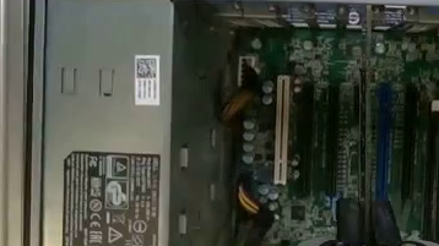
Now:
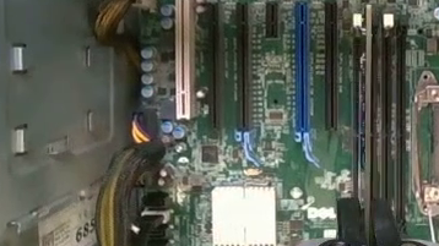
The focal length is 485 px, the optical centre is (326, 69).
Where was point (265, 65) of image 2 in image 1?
[350, 138]
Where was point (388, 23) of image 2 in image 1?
out of view
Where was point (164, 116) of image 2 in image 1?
[261, 180]
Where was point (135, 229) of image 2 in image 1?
out of view
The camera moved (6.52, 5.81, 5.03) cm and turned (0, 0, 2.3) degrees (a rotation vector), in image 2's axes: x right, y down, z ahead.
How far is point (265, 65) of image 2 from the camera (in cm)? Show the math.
Match in image 1: (350, 138)
Lens distortion: small
Corrected for the turn = (350, 138) rotated by (0, 0, -2.3) degrees = (353, 137)
Shift in x = 353 - 265 = 88 px
Pixels from centre = 353 - 326 = 27 px
Depth = (focal length · move right - pixels from centre · move ahead) / shift = (485 · 6.52 - 27 · 5.03) / 88 = (3162.2 - 135.81) / 88 = 3026.39 / 88 = 34.4 cm
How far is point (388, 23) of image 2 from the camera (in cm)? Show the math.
Match in image 1: out of view, so can't triangulate
Estimated depth ≈ 32.2 cm
